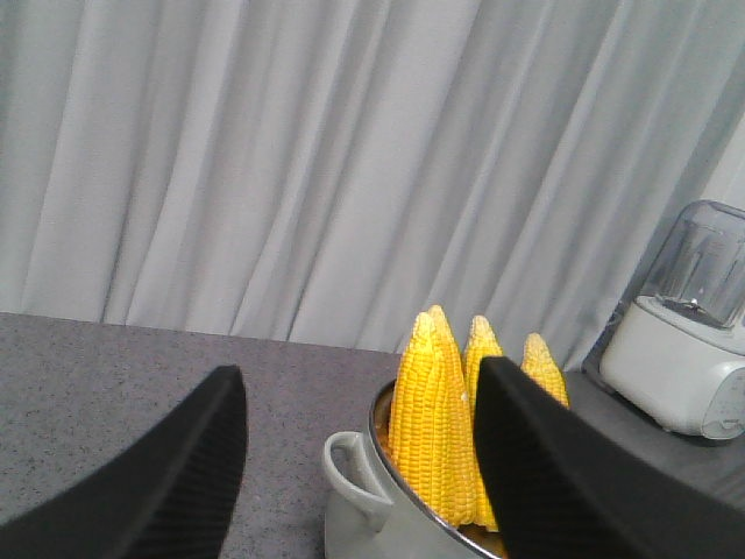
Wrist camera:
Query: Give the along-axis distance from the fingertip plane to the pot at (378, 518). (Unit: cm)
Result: 18.9 centimeters.
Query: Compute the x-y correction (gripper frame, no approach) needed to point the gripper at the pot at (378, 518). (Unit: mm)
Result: Right: 17 millimeters, then down: 229 millimeters.
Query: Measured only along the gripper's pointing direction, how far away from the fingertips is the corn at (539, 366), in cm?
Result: 33.8 centimeters.
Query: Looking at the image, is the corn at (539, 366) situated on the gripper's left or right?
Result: Right.
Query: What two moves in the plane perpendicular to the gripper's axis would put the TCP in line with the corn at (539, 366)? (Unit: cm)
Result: Right: 16.7 centimeters, then down: 20.9 centimeters.
